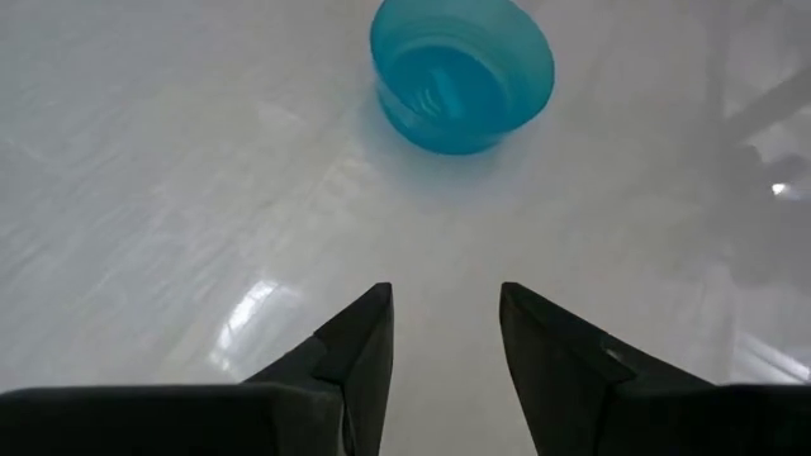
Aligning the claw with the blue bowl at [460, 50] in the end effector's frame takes 3 cm right and 8 cm up.
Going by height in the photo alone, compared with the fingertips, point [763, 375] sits lower.
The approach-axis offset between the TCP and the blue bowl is 24 cm.
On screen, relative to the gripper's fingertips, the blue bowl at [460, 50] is higher.
